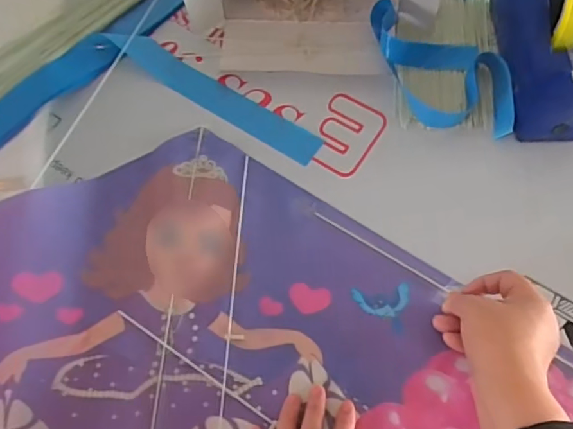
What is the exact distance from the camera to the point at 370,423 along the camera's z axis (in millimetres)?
435

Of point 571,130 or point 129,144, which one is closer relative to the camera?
point 571,130

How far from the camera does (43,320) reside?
481 mm

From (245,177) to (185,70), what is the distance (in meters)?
0.161

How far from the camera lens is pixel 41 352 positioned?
1.531ft

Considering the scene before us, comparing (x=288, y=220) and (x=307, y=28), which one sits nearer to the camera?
(x=288, y=220)

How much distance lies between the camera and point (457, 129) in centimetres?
54.8

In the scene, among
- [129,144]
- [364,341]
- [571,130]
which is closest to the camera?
[364,341]

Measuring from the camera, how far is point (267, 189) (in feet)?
1.757

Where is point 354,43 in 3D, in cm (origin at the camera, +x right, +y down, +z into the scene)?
(8.0, -19.8, 59.5)

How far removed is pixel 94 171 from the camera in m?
0.571

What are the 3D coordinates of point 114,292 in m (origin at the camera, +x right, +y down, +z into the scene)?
(-0.169, 0.077, 0.502)

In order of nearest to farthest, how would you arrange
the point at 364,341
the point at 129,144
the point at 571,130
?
1. the point at 364,341
2. the point at 571,130
3. the point at 129,144

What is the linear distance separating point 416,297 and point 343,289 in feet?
0.223

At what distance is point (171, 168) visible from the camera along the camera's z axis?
548 mm

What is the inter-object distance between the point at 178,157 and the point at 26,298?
204mm

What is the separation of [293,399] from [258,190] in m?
0.209

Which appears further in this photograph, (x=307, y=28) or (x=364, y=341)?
(x=307, y=28)

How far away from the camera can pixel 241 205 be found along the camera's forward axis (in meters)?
0.528

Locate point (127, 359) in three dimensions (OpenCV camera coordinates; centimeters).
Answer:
(-14.5, 13.2, 46.8)

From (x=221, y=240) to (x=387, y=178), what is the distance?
0.186 meters

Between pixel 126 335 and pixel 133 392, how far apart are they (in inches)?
2.07

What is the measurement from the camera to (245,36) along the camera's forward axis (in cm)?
62.5
